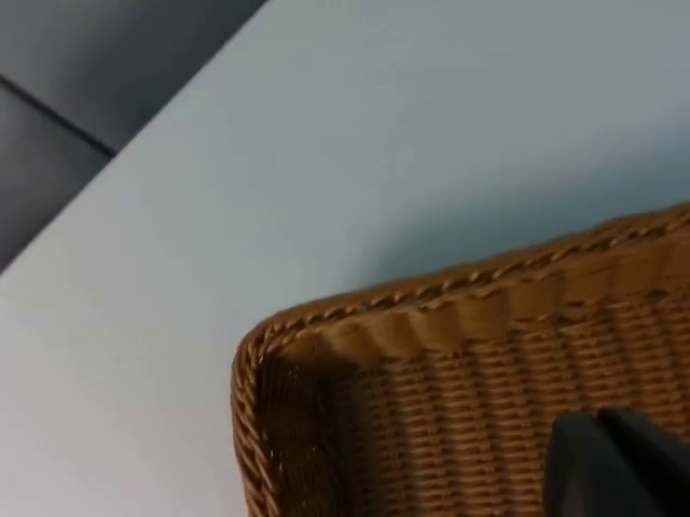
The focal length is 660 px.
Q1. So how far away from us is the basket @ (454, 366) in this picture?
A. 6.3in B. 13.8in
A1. B

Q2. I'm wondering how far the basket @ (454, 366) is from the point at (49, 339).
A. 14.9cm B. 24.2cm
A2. B

